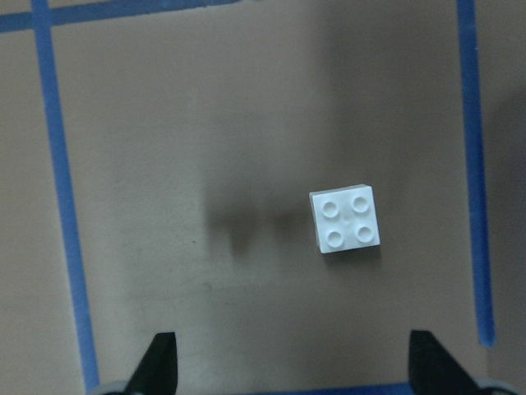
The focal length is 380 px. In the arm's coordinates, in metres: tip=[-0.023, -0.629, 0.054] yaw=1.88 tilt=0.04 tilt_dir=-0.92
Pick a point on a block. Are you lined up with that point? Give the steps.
Block: pixel (343, 211)
Spot straight below the gripper: (290, 284)
Gap right in the image ≈ 0.027 m
Gap up in the image ≈ 0.046 m
Image right, in the arm's axes = (cos(yaw), sin(yaw)) = (cos(1.88), sin(1.88)) = (-0.304, 0.953)
Image up, in the arm's axes = (-sin(yaw), cos(yaw)) = (-0.953, -0.304)
Move = gap right × image right + gap up × image up = 0.027 × (-0.304, 0.953) + 0.046 × (-0.953, -0.304) = (-0.052, 0.012) m
Target = tip + move = (-0.023, -0.629) + (-0.052, 0.012) = (-0.075, -0.617) m
Length of the move = √((-0.052)² + 0.012²) = 0.053 m
Lined up (within 0.02 m)? 0.053 ≥ 0.02, so no
